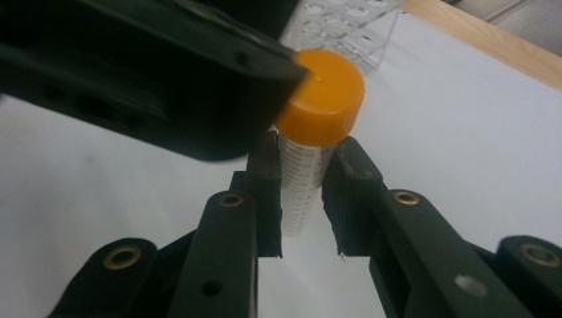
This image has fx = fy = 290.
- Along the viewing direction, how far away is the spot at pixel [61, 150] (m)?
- That's 0.24 m.
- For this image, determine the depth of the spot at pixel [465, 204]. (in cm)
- Around 22 cm.
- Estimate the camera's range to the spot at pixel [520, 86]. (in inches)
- Around 11 in.
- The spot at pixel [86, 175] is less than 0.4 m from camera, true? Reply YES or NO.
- YES
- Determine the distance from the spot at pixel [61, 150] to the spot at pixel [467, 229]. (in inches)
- About 13 in.
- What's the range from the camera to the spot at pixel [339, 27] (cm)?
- It's roughly 23 cm from the lens.
